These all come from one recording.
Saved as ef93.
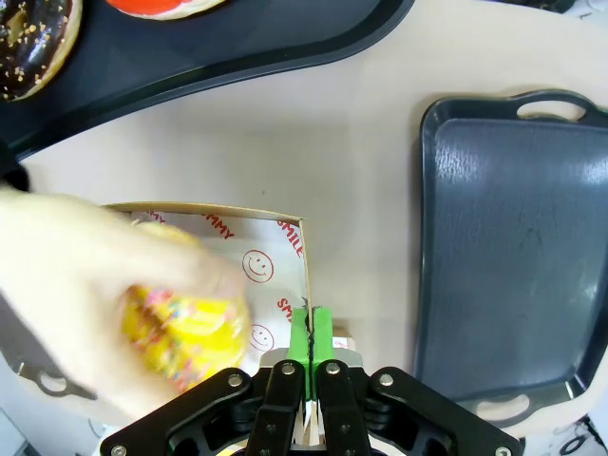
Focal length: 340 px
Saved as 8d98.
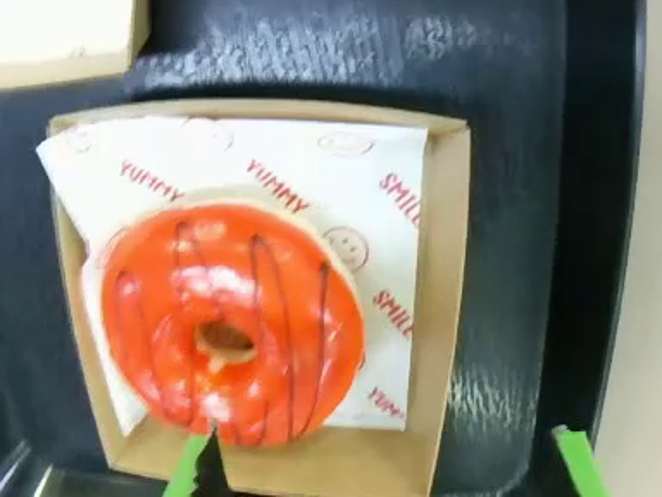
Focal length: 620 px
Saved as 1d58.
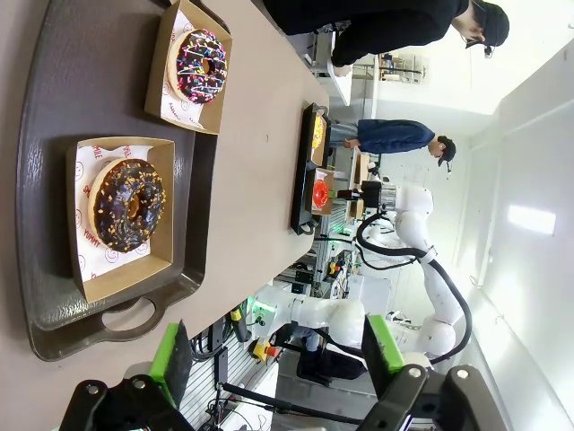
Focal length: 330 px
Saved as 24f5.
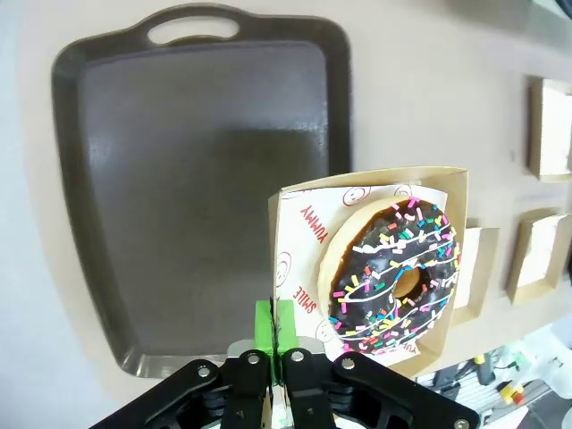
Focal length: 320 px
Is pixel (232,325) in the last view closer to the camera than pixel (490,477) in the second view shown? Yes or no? no
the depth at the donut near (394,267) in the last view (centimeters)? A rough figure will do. 15 cm
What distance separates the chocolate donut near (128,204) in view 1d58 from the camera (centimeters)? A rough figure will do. 27 cm
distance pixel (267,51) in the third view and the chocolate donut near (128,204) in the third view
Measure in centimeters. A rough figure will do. 47 cm
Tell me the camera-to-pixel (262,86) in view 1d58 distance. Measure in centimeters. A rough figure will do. 60 cm
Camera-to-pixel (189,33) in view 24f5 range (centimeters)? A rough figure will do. 26 cm
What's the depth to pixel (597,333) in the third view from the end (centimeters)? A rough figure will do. 21 cm
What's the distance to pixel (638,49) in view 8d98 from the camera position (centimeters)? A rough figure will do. 17 cm
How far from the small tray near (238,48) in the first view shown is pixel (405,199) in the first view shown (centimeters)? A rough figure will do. 21 cm
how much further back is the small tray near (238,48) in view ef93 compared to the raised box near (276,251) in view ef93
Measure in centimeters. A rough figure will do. 13 cm
